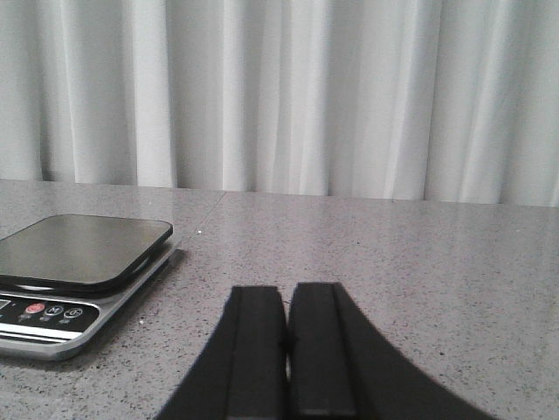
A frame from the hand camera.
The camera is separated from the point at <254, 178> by 29.2 inches.
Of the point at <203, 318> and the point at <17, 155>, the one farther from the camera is the point at <17, 155>.
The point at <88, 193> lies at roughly 26.9 inches from the camera.
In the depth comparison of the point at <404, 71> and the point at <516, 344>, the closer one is the point at <516, 344>.
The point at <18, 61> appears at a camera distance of 28.1 inches.
